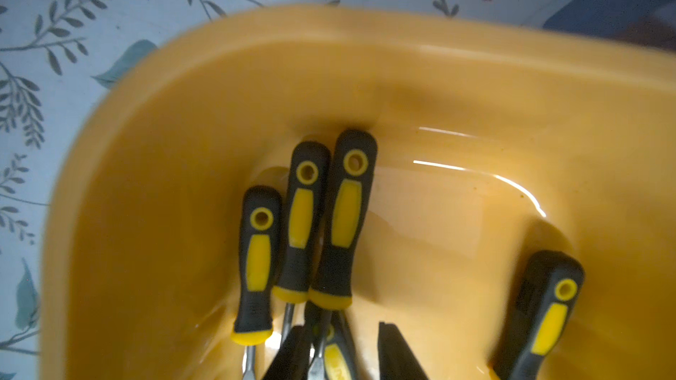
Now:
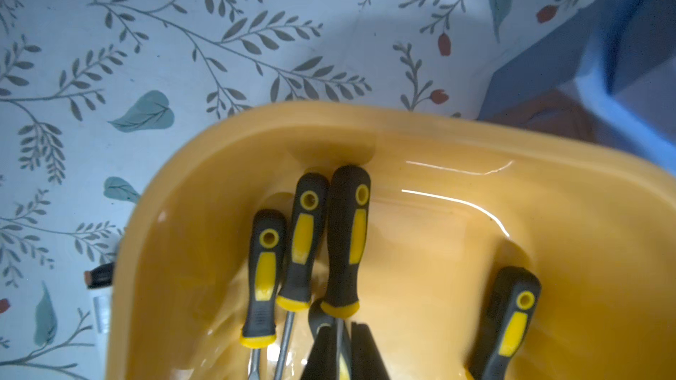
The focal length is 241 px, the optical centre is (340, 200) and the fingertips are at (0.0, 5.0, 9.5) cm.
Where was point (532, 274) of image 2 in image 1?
[573, 259]
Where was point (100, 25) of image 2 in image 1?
out of view
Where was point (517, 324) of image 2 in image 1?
[555, 318]
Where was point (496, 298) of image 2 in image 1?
[529, 287]
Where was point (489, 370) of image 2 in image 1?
[519, 370]
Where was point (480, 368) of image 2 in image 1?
[508, 368]
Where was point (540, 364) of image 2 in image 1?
[583, 365]
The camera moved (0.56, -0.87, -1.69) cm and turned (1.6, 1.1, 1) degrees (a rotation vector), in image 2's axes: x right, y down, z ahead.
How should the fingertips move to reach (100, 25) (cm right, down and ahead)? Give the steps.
Same point in image 1: out of view, so can't triangulate
Depth ≈ 11.7 cm
Right of the camera ≈ -11.7 cm
Down from the camera ≈ -8.1 cm
Offset = (right, down, depth) - fingertips = (-11.7, -8.1, 11.7) - (0.0, 5.0, 9.5) = (-11.7, -13.1, 2.2) cm
Between the fingers? no
